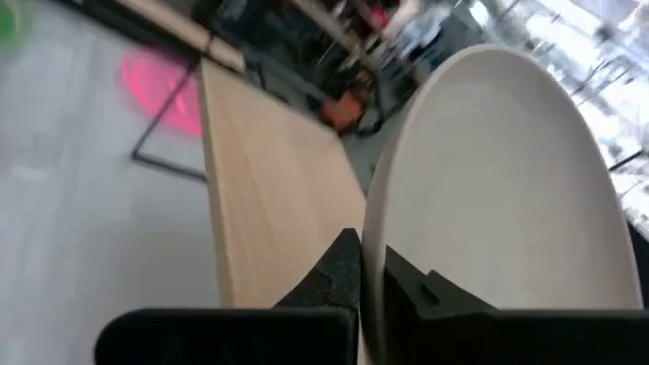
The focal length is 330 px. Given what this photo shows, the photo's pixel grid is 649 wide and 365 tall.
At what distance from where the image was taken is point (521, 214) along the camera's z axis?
0.562 ft

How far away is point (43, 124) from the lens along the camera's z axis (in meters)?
0.307

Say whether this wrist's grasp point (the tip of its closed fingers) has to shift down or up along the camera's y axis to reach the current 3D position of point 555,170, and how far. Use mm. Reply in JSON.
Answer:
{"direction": "up", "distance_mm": 26}

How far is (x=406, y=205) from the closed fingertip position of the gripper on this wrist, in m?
0.031

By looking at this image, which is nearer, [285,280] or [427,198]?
[427,198]

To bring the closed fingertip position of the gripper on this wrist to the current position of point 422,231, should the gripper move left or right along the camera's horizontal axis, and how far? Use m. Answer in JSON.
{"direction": "right", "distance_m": 0.029}

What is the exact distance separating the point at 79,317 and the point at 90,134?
19.0 cm

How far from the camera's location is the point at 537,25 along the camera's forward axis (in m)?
3.547

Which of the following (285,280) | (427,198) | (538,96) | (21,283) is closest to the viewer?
(427,198)

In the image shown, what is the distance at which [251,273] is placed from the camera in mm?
189

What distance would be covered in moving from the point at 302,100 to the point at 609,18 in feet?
10.157

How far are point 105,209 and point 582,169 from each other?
14.59 inches

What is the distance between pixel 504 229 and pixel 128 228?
312 mm

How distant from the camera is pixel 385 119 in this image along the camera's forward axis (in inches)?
149.37

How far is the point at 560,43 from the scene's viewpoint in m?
3.417

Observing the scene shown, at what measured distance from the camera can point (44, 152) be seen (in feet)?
0.960

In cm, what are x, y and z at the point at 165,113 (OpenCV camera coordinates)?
(-21.6, -9.6, 44.0)

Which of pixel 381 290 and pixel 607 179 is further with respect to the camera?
pixel 607 179

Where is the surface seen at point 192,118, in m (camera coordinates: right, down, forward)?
(-0.194, -0.096, 0.474)

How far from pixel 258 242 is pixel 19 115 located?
271mm

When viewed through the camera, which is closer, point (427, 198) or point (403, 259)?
point (403, 259)

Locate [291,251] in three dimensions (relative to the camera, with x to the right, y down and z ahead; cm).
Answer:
(-2.4, 4.7, 22.6)

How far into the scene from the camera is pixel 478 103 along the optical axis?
0.502ft

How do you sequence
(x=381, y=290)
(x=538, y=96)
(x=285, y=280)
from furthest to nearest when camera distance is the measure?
(x=285, y=280) > (x=538, y=96) > (x=381, y=290)

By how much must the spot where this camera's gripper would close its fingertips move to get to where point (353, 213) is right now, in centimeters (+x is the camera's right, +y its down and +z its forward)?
(1.7, 1.1, 21.9)

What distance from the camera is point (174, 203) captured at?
365mm

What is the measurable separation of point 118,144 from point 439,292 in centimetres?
38.9
